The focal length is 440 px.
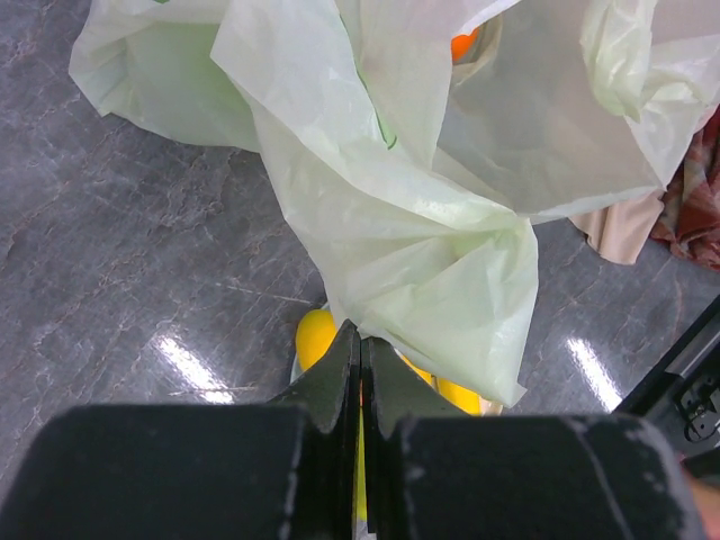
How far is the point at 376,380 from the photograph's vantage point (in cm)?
9.3

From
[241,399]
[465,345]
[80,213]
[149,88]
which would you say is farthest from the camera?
[241,399]

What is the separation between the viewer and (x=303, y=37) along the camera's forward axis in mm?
146

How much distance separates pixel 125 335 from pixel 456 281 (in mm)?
291

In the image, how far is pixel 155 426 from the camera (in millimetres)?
33

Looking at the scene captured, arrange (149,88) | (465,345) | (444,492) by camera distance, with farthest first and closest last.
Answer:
(149,88) > (465,345) > (444,492)

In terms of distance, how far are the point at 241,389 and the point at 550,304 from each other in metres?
0.312

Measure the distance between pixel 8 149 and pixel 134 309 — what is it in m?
0.136

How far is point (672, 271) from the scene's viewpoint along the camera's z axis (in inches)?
19.89

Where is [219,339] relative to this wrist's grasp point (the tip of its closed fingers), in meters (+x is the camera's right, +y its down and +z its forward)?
(-0.114, 0.035, 0.199)

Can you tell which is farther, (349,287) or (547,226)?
(547,226)

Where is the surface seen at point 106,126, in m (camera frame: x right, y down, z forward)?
(-0.187, -0.104, 0.314)

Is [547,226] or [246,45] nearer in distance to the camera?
[246,45]

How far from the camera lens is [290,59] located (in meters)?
0.146

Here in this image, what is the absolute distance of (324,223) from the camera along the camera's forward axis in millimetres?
148

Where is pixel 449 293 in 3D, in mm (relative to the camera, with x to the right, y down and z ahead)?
(23, 6, 125)

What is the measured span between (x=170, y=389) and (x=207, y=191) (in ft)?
0.511

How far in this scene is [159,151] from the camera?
1.070ft

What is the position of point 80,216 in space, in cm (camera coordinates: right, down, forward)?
(-20.5, -3.9, 31.2)

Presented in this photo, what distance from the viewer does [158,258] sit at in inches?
13.01

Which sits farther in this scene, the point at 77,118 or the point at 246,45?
the point at 77,118

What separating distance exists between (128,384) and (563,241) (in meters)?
0.416

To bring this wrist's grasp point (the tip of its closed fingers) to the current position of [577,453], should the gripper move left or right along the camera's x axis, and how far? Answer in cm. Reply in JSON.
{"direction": "right", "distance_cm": 1.7}

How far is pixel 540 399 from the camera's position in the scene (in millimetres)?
455

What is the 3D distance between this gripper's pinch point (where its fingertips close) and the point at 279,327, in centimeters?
22.7

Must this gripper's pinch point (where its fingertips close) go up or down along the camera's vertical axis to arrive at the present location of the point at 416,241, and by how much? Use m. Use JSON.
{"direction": "up", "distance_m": 0.028}

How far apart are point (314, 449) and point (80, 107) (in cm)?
35.7
